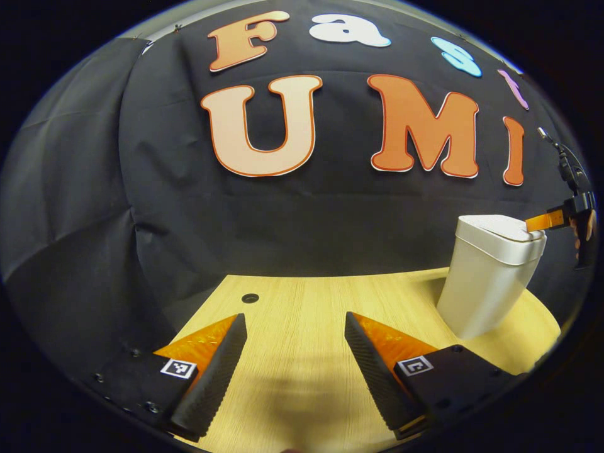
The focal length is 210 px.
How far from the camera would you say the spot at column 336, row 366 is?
approximately 29.2 centimeters
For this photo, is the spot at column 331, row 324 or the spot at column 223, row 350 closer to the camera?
the spot at column 223, row 350
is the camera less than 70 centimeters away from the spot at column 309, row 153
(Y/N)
Y
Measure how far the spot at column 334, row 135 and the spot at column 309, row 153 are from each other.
approximately 7.7 centimeters
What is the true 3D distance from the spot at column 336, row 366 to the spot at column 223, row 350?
approximately 32.5 centimeters
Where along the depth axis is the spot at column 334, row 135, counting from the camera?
approximately 41.4 centimeters
